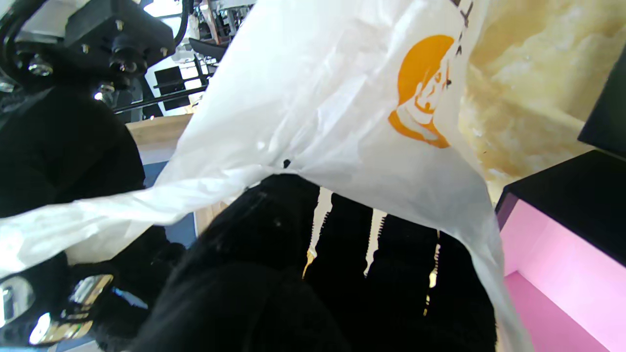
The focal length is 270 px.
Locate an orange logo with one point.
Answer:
(420, 93)

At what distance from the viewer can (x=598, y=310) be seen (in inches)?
7.13

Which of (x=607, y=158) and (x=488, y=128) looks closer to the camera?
(x=607, y=158)

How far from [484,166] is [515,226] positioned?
0.079 metres

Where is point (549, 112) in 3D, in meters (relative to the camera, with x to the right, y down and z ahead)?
(0.160, -0.046, 0.176)

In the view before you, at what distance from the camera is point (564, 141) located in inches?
6.81

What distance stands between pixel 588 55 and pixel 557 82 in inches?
0.79

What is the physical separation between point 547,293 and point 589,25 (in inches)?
7.64

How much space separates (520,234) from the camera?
18.4cm

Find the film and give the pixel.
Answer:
[294,146]

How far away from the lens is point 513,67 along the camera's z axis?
0.189 m

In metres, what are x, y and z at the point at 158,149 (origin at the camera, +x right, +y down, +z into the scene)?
(-0.494, -0.099, 0.865)

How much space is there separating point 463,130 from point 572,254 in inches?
4.87

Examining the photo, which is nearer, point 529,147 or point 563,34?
point 563,34

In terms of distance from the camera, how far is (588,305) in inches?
7.35

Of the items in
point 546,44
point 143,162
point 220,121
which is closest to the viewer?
point 220,121

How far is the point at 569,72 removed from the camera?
160 millimetres

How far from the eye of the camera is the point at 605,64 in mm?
143

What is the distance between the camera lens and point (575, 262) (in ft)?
0.615
